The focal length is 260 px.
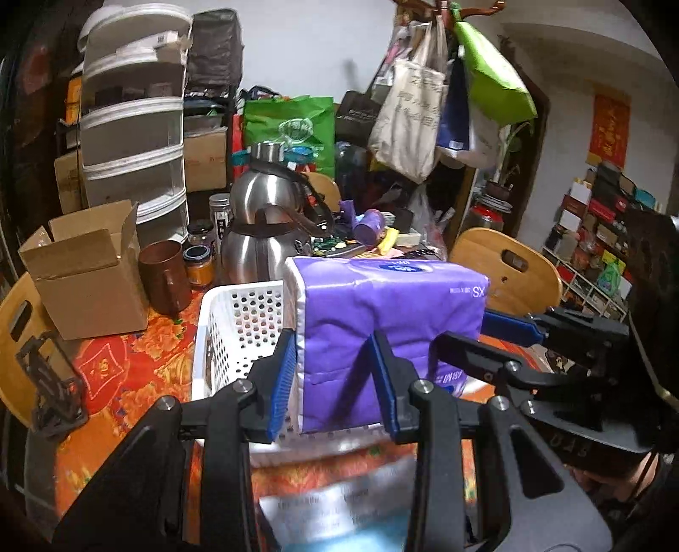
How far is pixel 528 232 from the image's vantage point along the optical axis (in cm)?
252.7

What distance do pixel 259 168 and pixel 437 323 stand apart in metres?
0.330

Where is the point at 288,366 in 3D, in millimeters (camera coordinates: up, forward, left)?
(-39, 100, 17)

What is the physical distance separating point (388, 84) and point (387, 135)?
171mm

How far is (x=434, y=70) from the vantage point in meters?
0.591

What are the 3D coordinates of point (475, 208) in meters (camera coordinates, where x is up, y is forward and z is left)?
(0.523, 1.943, -1.225)

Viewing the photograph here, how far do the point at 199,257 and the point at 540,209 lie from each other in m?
3.404

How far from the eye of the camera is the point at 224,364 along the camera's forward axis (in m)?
0.306

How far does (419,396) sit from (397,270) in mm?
74

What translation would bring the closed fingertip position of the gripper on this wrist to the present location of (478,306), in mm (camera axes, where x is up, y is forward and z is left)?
(12, 12, -92)

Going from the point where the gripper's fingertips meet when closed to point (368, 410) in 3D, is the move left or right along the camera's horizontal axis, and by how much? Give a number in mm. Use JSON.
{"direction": "right", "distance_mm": 21}

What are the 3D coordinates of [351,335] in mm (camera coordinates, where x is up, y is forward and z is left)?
(-30, 116, -9)

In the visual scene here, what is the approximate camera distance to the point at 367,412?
13.1 cm

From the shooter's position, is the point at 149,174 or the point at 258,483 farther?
the point at 149,174

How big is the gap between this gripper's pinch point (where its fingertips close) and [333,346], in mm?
16

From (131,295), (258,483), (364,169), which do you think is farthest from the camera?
(364,169)

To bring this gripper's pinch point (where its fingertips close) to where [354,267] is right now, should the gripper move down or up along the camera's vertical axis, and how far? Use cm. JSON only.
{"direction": "up", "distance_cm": 3.6}

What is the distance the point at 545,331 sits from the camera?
124mm

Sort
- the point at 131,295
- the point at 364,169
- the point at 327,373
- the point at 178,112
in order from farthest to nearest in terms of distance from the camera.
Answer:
the point at 364,169, the point at 178,112, the point at 131,295, the point at 327,373

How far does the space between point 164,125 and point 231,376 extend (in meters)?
0.432

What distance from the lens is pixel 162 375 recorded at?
12.12 inches

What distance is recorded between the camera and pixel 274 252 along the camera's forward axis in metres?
0.394

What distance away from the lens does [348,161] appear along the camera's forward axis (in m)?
1.073

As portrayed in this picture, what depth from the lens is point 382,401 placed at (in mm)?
83

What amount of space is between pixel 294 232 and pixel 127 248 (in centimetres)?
27.4

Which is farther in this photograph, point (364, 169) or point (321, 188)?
point (364, 169)
